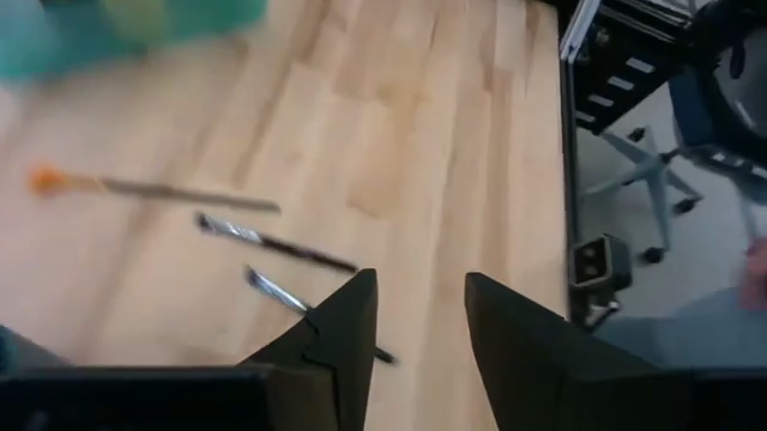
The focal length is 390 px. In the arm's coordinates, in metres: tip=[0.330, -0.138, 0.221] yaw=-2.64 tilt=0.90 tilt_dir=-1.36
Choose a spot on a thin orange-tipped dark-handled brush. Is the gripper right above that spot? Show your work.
Thin orange-tipped dark-handled brush: pixel (52, 181)
Where the gripper would land: (307, 375)
Gap right in the picture ≈ -0.200 m
Gap up in the picture ≈ 0.126 m
Picture right, in the arm's axes = (cos(yaw), sin(yaw)) = (cos(-2.64), sin(-2.64)) = (-0.877, -0.481)
Picture up, in the arm's axes = (-sin(yaw), cos(yaw)) = (0.481, -0.877)
Move = gap right × picture right + gap up × picture up = -0.200 × (-0.877, -0.481) + 0.126 × (0.481, -0.877) = (0.236, -0.014) m
Target = tip + move = (0.330, -0.138) + (0.236, -0.014) = (0.566, -0.152) m
Distance to move = √(0.236² + (-0.014)²) = 0.236 m
Lined up (within 0.02 m)? 0.236 ≥ 0.02, so no
